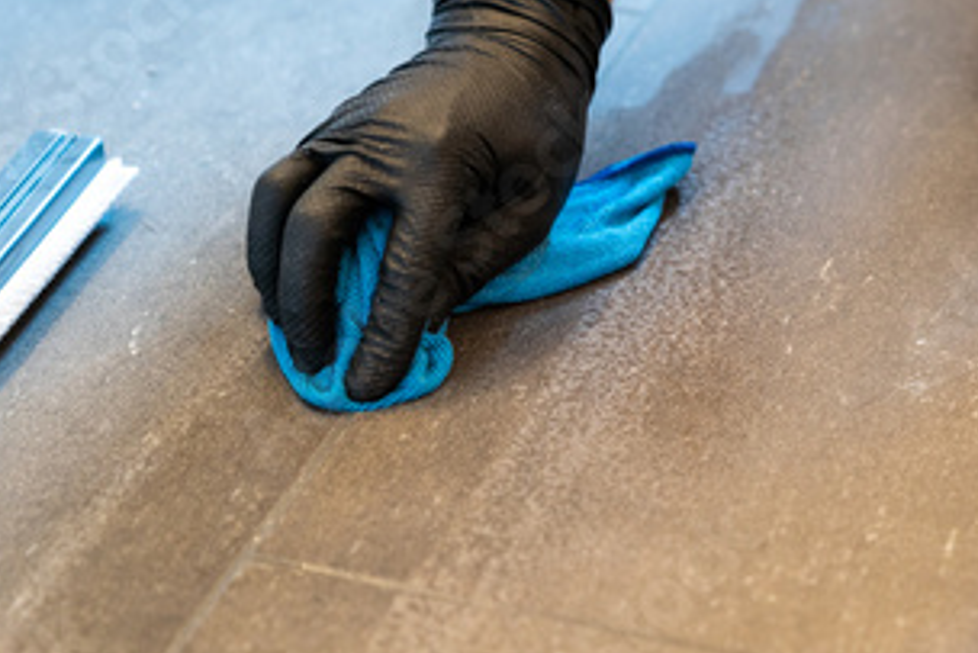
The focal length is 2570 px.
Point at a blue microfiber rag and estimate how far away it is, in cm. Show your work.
Location: (538, 275)
Opposite edges: (291, 381), (690, 168)
Size in the image = sqrt((690 - 291)**2 + (381 - 168)**2) = 452 px
Real size ~ 17.0 cm
Depth = focal length * real size / size in the image = 2570 * 17.0 / 452 = 96.7 cm
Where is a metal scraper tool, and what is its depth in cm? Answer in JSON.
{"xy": [27, 233], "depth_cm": 98.1}
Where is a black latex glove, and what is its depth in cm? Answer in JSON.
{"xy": [435, 165], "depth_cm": 90.1}
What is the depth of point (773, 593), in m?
0.834
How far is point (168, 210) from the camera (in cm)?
102.2
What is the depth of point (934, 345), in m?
0.920
